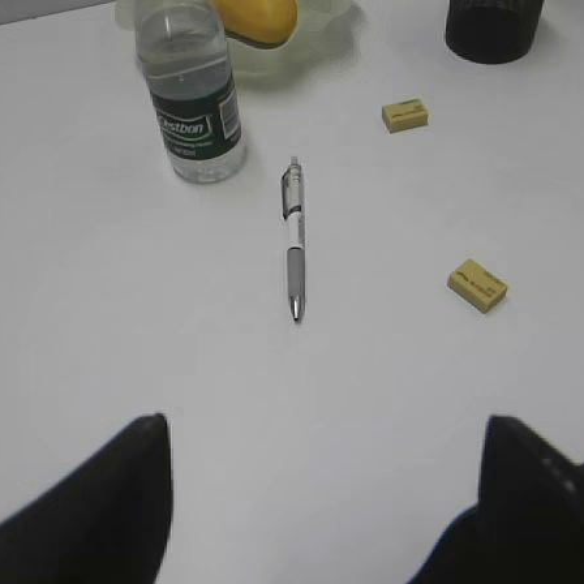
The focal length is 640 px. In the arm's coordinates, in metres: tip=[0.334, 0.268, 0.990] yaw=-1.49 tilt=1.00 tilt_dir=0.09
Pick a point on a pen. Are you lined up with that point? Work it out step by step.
Pen: at (293, 241)
Where the gripper would land if it went straight down: below the image
Gap right in the image: about -0.020 m
Gap up in the image: about 0.240 m
Image right, in the arm's axes = (cos(yaw), sin(yaw)) = (cos(-1.49), sin(-1.49)) = (0.081, -0.997)
Image up, in the arm's axes = (-sin(yaw), cos(yaw)) = (0.997, 0.081)
Move = gap right * image right + gap up * image up = -0.020 * (0.081, -0.997) + 0.240 * (0.997, 0.081) = (0.238, 0.039) m
Target = tip + move = (0.334, 0.268) + (0.238, 0.039) = (0.572, 0.307) m
Distance to move = sqrt(0.238^2 + 0.039^2) = 0.241 m
Lined up (within 0.02 m)? 0.241 >= 0.02, so no
